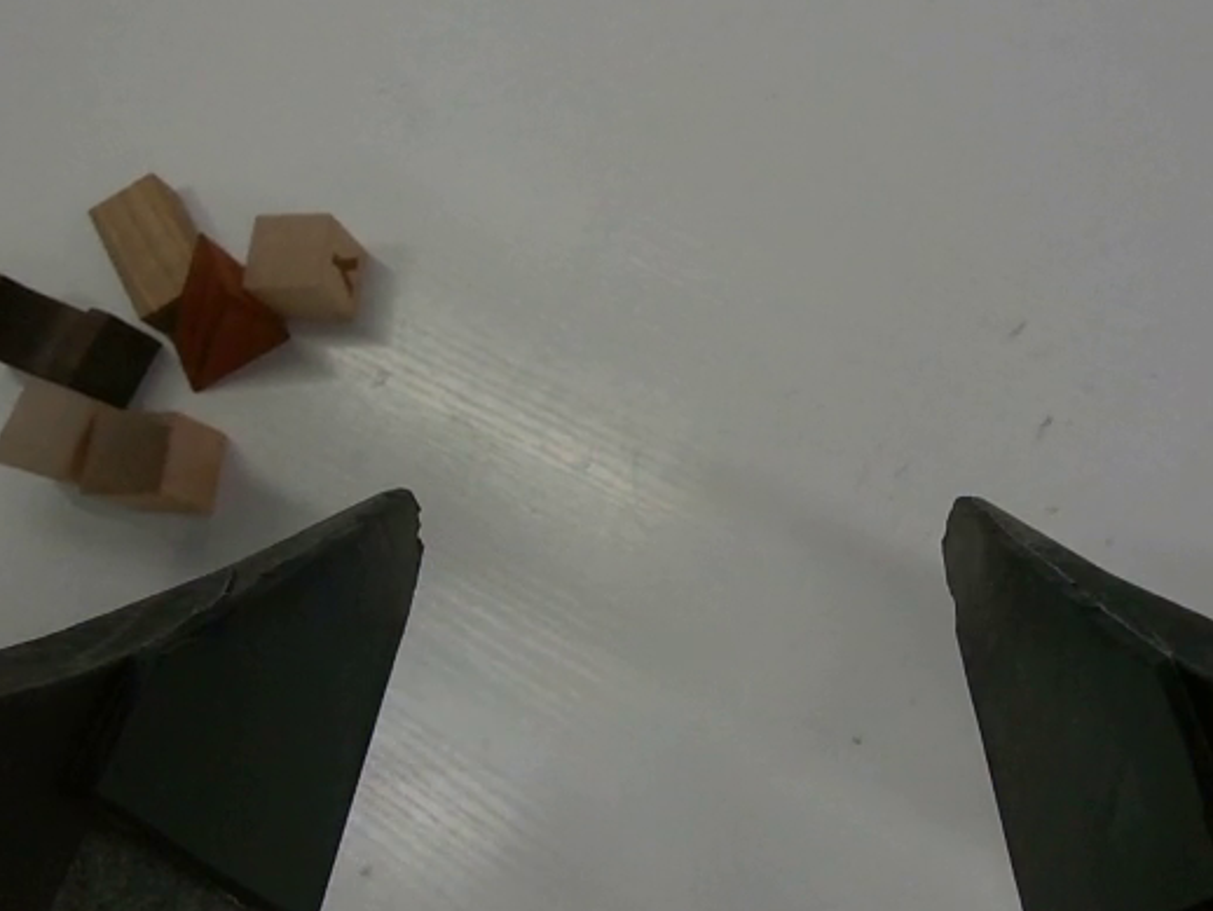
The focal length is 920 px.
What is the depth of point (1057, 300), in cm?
32.7
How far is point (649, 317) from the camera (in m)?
0.339
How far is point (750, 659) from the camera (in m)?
0.300
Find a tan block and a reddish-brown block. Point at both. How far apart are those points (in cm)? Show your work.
Tan block: pixel (305, 265), depth ≈ 32.6 cm
Reddish-brown block: pixel (228, 326), depth ≈ 32.9 cm
Difference in the image plane ≈ 3.6 cm
Depth difference = 32.9 − 32.6 = 0.3 cm
Distance = √(difference in the image plane² + depth difference²) = √(3.6² + 0.3²) = 3.6 cm
